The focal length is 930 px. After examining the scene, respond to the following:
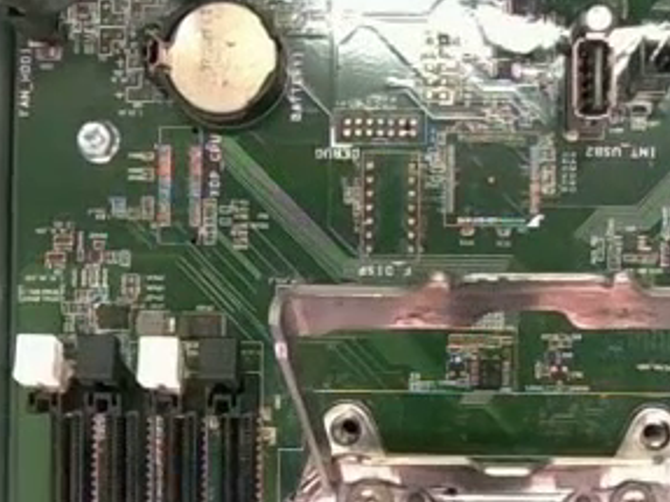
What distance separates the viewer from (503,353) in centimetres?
16.6

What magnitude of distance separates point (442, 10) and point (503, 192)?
0.036 m

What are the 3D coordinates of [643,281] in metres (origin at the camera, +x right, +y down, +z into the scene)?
(0.057, 0.005, 0.166)

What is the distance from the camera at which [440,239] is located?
0.170 metres

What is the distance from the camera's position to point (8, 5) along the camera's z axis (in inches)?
6.63

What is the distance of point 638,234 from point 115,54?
4.04 inches

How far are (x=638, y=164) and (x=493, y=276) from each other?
1.33 inches

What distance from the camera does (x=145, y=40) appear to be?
17.6 centimetres

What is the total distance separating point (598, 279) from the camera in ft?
0.542

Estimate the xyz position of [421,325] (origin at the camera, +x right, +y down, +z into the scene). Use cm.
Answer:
(1.6, 1.3, 16.5)

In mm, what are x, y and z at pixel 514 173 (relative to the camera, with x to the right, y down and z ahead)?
(33, -14, 169)

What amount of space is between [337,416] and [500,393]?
3.0 centimetres

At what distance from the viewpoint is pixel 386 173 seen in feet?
0.566

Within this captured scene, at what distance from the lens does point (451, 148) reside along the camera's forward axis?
0.562 ft

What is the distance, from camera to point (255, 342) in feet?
0.564

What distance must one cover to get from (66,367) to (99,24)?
65 mm

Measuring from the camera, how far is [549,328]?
0.161m
